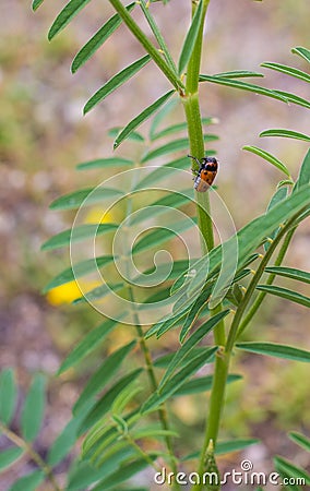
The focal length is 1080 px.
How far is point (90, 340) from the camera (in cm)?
32.8
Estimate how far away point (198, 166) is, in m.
0.249
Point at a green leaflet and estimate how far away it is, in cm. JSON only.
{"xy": [242, 86], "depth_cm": 24.2}
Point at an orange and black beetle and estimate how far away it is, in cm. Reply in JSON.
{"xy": [205, 172], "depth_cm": 25.0}
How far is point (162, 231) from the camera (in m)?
0.332
